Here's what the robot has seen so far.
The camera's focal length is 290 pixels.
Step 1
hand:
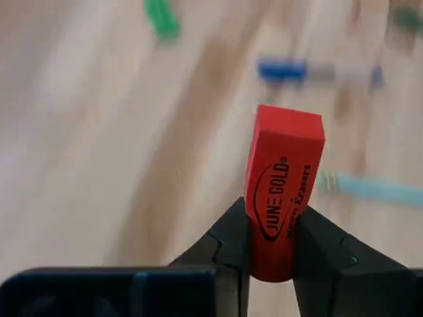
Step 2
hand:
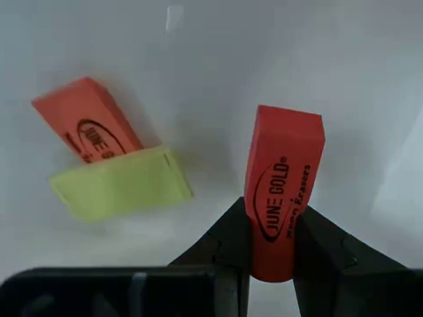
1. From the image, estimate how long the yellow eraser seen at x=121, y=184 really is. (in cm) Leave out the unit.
4.6
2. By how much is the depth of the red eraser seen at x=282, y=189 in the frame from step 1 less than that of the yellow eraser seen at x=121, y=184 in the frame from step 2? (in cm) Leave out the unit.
2.0
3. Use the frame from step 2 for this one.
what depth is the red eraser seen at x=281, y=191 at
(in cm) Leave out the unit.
8.0
